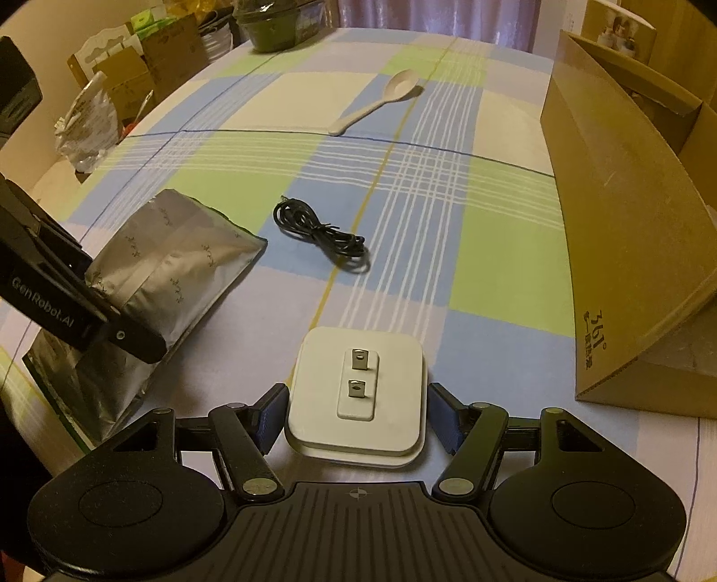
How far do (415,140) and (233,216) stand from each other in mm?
183

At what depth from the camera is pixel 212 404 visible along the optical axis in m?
0.179

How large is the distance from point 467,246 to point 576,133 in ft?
0.455

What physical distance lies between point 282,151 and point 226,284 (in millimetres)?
163

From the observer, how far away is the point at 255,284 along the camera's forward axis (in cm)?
21.9

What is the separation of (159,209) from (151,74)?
3.557 feet

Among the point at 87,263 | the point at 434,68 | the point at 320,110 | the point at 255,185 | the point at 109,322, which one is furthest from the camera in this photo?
the point at 434,68

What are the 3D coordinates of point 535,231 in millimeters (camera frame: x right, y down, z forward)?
(138, -62, 229)

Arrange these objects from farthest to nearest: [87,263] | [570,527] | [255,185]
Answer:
1. [255,185]
2. [87,263]
3. [570,527]

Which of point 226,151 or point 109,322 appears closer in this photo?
point 109,322

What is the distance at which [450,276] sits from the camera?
0.697 ft

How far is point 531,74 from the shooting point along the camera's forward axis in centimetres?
39.0

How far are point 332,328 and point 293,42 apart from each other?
0.605 meters

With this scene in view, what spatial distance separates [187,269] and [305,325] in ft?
0.263

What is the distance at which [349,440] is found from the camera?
116 millimetres

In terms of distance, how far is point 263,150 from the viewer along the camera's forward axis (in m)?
0.300

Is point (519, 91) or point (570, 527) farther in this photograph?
point (519, 91)

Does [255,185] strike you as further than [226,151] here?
No

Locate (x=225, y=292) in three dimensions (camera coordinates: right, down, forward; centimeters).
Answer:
(-9.0, -1.3, 21.7)

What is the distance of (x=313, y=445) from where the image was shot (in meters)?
0.117

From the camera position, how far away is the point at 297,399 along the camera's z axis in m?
0.124

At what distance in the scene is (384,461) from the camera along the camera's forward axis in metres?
0.118

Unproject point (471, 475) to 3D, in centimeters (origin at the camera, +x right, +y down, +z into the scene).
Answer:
(2.4, 3.4, 6.1)
